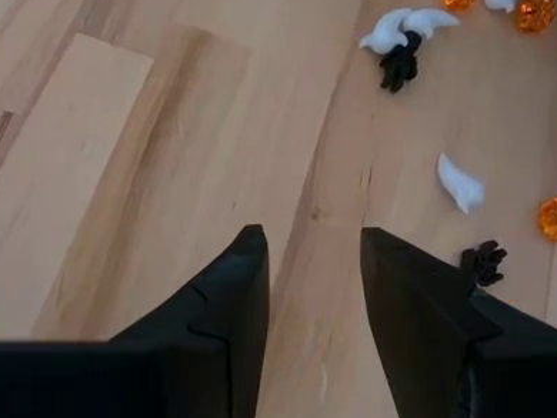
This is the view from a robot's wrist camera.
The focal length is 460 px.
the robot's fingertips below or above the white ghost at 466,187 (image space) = below
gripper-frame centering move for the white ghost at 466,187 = 8 centimeters to the right / 3 centimeters down
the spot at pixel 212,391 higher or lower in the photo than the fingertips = lower
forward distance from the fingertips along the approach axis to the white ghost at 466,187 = 12 centimeters
